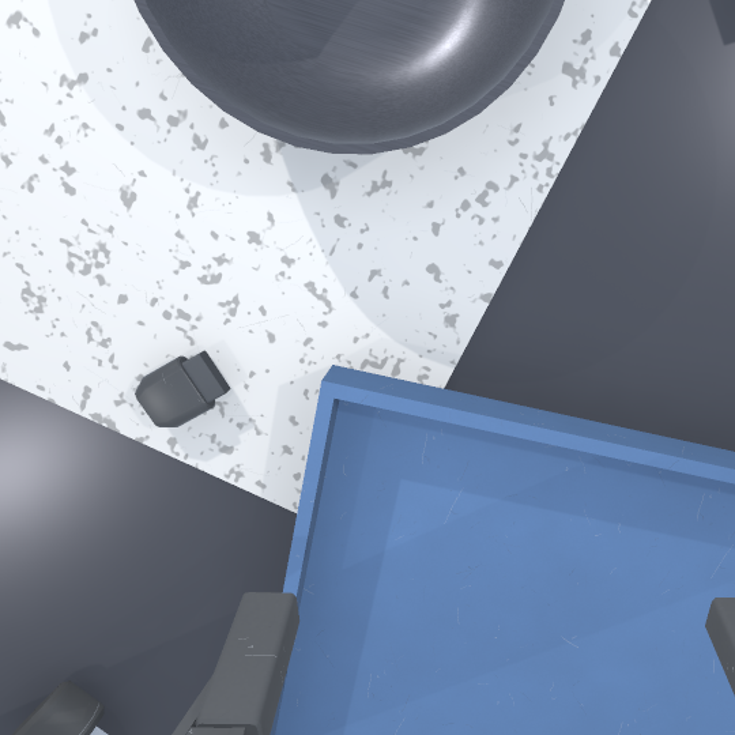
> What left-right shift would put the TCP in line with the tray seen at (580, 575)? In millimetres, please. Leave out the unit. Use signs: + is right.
+46
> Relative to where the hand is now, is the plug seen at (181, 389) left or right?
left
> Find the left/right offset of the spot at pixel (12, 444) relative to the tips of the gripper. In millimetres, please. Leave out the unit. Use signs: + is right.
-193
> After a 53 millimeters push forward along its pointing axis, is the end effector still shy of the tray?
Yes.
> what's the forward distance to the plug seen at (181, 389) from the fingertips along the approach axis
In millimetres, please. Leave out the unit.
125
